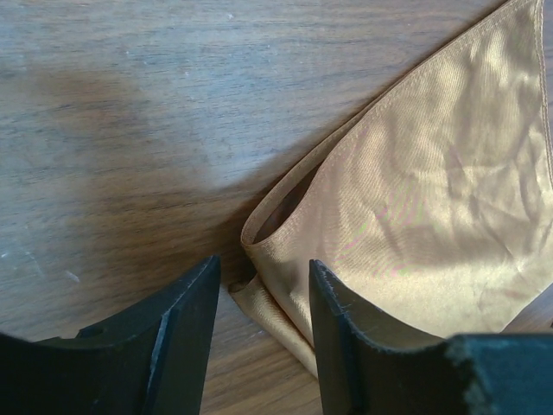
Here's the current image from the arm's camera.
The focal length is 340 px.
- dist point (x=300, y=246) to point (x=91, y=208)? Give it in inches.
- 3.7in.
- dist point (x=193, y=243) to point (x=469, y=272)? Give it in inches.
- 8.6in.
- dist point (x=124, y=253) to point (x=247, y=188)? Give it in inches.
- 2.3in.
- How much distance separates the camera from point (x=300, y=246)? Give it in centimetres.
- 16.7cm.
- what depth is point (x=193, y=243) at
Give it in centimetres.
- 15.2cm.
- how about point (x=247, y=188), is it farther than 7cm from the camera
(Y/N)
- Y.
